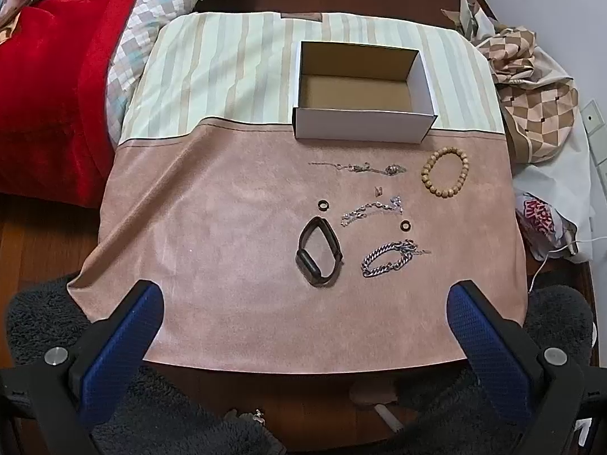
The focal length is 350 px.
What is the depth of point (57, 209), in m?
0.87
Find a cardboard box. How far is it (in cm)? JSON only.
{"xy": [351, 90], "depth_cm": 50.4}
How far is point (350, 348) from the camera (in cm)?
35.9
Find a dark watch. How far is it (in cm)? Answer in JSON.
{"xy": [311, 271], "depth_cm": 39.0}
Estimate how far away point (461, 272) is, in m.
0.40
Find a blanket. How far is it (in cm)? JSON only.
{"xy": [214, 189], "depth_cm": 43.3}
